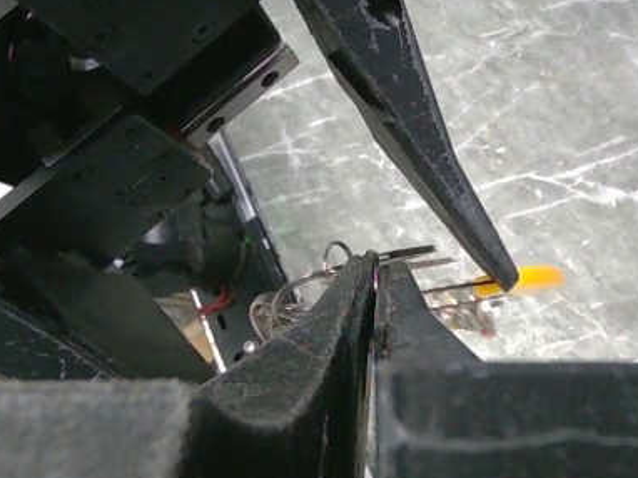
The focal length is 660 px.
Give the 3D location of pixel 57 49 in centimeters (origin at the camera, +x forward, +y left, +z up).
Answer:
(14.1, 5.4, 4.0)

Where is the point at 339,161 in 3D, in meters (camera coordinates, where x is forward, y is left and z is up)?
(0.586, -0.019, 0.069)

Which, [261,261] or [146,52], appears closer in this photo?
[146,52]

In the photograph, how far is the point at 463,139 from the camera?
535 mm

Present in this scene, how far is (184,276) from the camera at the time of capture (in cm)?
52.5

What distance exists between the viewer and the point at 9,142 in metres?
0.151

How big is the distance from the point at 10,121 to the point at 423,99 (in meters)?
0.089

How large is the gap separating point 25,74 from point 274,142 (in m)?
0.484

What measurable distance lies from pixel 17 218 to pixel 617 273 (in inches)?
16.59

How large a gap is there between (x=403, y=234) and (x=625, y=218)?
177 millimetres

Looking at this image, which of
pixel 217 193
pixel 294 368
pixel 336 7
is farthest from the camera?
pixel 217 193

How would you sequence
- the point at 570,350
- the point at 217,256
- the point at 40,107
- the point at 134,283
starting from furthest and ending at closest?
1. the point at 217,256
2. the point at 570,350
3. the point at 134,283
4. the point at 40,107

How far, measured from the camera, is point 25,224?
0.157m

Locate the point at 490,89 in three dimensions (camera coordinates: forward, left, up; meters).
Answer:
(0.532, -0.143, 0.125)

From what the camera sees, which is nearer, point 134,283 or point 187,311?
point 134,283

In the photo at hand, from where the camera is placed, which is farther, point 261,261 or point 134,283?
point 261,261

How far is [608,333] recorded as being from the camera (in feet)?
1.506

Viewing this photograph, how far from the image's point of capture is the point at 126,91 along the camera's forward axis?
153 millimetres

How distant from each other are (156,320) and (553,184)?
393 millimetres

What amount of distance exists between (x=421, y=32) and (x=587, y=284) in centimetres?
26.4

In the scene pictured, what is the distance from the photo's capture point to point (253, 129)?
2.086 ft

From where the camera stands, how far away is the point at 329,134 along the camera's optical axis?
1.954 feet

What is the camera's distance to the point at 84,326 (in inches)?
5.77
